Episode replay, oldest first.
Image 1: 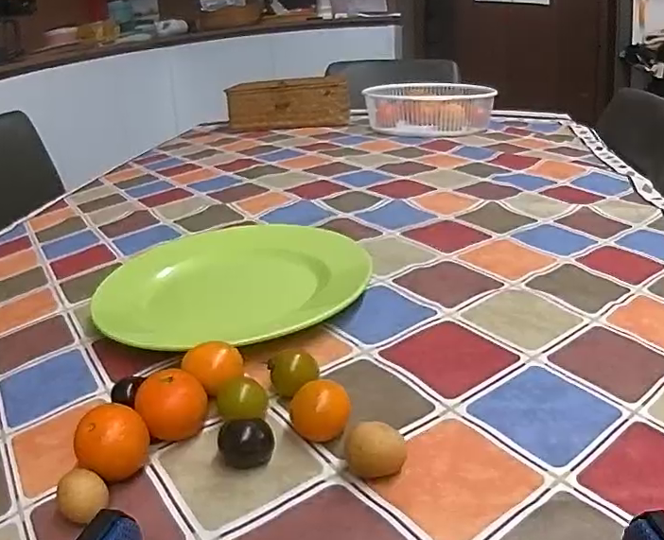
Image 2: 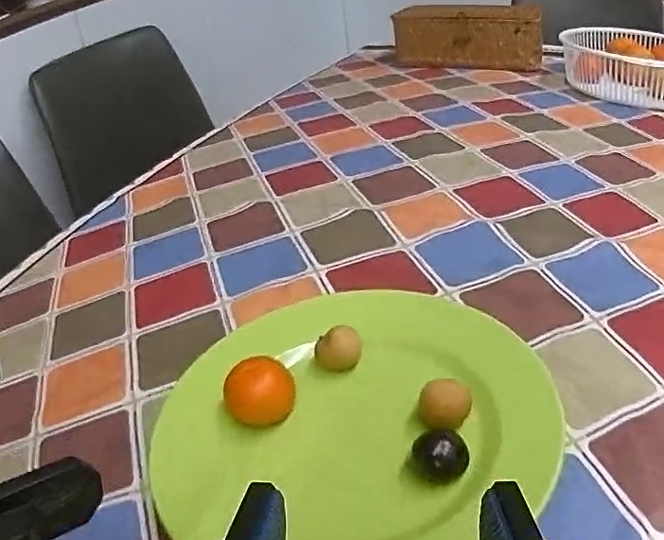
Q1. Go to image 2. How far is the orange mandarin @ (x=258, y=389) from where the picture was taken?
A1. 30.9 cm.

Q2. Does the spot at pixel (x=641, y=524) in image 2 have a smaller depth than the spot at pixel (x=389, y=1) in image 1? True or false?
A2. True.

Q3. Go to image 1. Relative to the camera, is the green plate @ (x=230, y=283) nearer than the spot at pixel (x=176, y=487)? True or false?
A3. False.

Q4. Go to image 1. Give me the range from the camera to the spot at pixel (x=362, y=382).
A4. 34.2 cm.

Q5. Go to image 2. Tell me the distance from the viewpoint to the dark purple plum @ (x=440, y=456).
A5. 26.3 cm.

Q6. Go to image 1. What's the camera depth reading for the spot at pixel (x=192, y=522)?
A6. 24.6 cm.

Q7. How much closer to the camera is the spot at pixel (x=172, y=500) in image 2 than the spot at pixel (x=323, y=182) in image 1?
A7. 50.0 cm.

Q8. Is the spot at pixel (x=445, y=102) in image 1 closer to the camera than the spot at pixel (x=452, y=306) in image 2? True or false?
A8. False.

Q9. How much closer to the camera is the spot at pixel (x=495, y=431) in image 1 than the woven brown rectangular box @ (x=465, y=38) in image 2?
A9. 63.8 cm.

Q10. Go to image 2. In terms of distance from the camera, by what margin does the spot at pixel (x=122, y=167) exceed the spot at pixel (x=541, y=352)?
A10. 78.3 cm.

